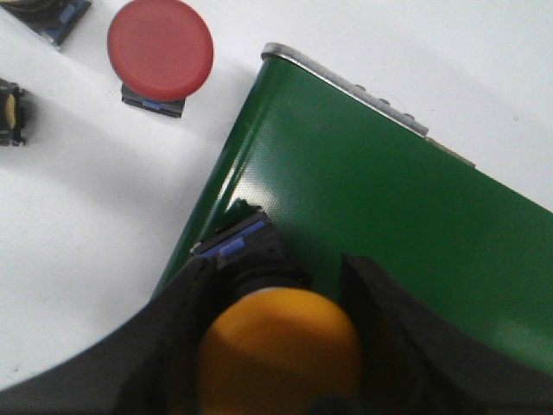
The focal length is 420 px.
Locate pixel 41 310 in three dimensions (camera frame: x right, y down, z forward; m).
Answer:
(-0.123, 0.064, 0.222)

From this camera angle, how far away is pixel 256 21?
9.48 inches

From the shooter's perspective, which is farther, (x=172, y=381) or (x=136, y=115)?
(x=136, y=115)

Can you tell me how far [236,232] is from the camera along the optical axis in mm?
138

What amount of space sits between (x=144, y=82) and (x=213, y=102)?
0.082 meters

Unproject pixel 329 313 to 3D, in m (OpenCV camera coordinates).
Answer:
(0.013, 0.030, 0.102)

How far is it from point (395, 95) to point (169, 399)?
231 millimetres

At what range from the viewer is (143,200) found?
232 mm

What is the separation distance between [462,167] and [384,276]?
112 mm

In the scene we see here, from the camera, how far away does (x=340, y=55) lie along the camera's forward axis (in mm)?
256

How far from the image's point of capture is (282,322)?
97 millimetres

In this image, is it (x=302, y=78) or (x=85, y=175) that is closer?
(x=302, y=78)

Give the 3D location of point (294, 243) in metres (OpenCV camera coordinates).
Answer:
(0.007, 0.024, 0.183)

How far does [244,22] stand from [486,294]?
192mm

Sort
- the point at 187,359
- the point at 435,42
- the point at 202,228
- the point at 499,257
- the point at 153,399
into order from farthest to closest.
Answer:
the point at 435,42, the point at 499,257, the point at 202,228, the point at 187,359, the point at 153,399

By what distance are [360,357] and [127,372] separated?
0.191 ft

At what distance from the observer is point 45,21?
186 mm

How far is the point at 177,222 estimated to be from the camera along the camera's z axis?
0.237 meters

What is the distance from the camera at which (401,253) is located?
0.645 ft

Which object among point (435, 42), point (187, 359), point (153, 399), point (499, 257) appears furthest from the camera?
point (435, 42)

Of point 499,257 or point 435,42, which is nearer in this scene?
point 499,257

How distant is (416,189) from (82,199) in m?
0.169

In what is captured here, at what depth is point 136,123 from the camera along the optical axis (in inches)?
8.99
